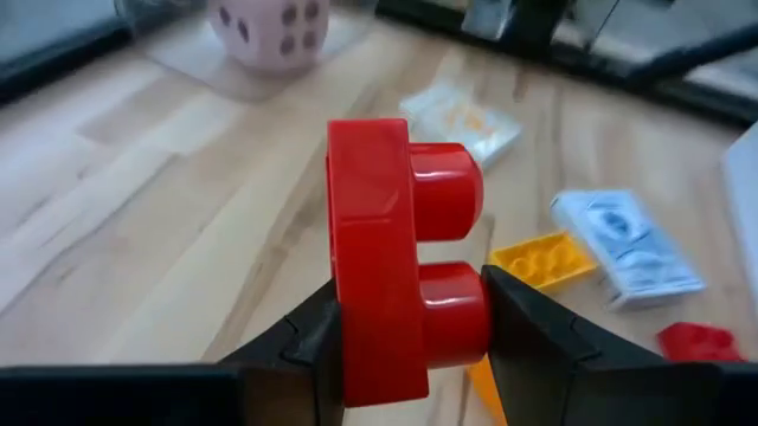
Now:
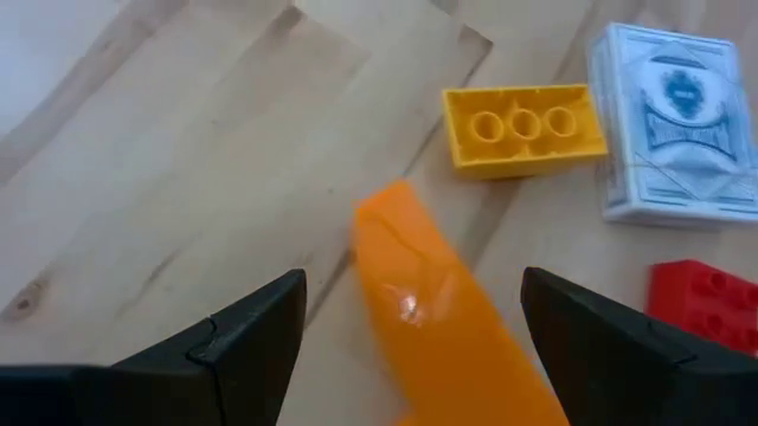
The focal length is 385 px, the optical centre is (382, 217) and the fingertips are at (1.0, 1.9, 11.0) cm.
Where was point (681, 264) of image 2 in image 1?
[674, 327]
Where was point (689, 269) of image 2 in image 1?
[680, 328]
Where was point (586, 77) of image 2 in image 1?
[559, 227]
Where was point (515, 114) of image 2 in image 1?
[534, 256]
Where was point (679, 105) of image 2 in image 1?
[618, 231]
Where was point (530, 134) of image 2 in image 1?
[547, 266]
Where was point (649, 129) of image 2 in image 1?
[609, 248]
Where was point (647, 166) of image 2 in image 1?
[620, 270]
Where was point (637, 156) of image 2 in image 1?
[612, 265]
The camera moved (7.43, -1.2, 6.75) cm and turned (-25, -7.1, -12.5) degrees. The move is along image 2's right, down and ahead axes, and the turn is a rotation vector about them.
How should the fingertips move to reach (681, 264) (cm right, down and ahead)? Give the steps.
Match in image 1: (674, 327)
Lens distortion: small
Without the rotation = (674, 327) rotated by (25, 7.1, 12.5) degrees = (719, 227)
Disparity in x = 719 - 681 = 38 px
Pixels from centre = 719 - 382 = 337 px
Depth = (focal length * move right - pixels from centre * move ahead) / disparity = (385 * 7.43 - 337 * 6.75) / 38 = (2860.55 - 2274.75) / 38 = 585.8 / 38 = 15.4 cm
Right of the camera: about 12.1 cm
Down from the camera: about 1.9 cm
Offset = (right, down, depth) - fingertips = (12.1, 1.9, 15.4) - (1.0, 1.9, 11.0) = (11.1, 0.0, 4.4) cm
Between the fingers? no
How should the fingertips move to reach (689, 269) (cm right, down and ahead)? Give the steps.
Match in image 1: (680, 328)
Lens distortion: small, but the shift is too small to rely on once the turn is undone
Depth by eye: about 15.0 cm
Right of the camera: about 12.1 cm
Down from the camera: about 2.1 cm
Offset = (right, down, depth) - fingertips = (12.1, 2.1, 15.0) - (1.0, 1.9, 11.0) = (11.1, 0.2, 4.0) cm
Between the fingers? no
